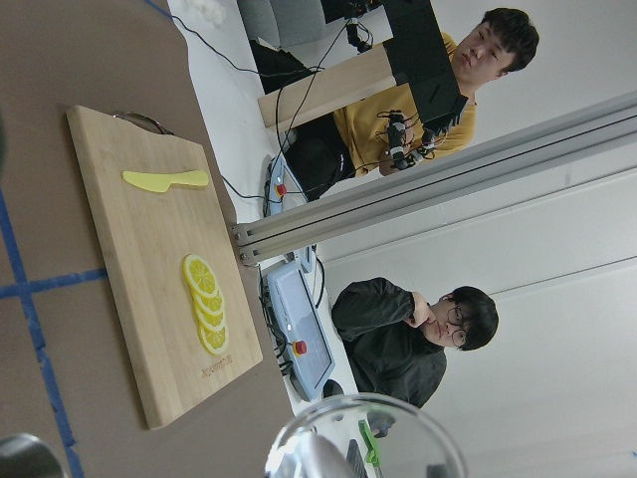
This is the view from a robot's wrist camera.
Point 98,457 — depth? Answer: 0.38 m
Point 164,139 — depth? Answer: 0.59 m
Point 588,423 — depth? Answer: 2.40 m
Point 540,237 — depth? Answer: 2.39 m
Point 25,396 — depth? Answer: 0.34 m
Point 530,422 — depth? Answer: 2.48 m
